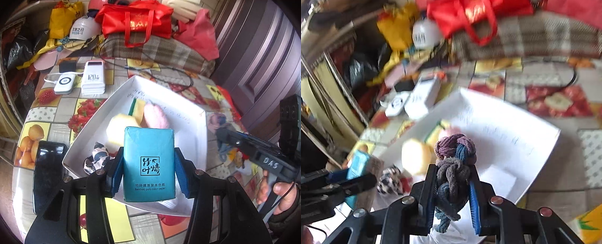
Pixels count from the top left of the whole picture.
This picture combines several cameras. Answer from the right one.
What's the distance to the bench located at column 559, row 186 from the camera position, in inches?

7.7 inches

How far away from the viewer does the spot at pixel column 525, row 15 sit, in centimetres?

46.4 centimetres

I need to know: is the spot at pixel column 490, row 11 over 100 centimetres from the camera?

No

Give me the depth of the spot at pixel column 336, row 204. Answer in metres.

0.106 metres

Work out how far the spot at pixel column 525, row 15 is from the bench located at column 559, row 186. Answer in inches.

22.5 inches

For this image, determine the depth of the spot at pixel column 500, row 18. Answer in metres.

0.494 metres

